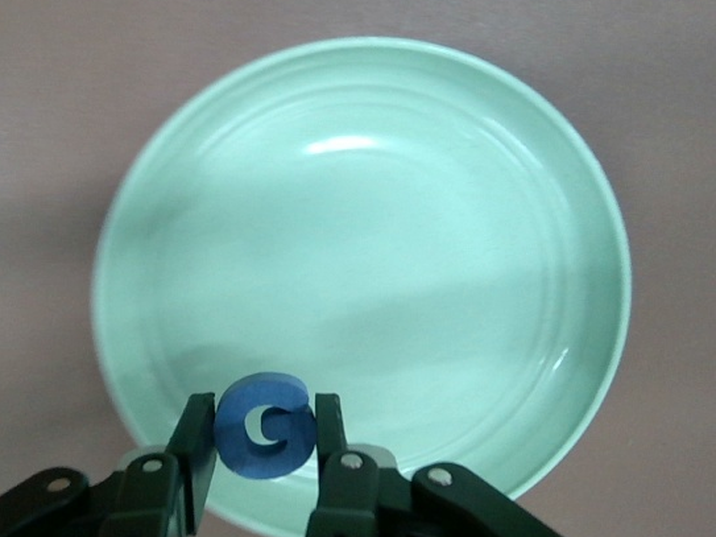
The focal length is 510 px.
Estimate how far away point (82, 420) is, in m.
0.23
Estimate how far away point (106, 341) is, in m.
0.19
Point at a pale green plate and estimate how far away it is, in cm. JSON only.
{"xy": [426, 247], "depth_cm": 20.6}
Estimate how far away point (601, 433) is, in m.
0.23
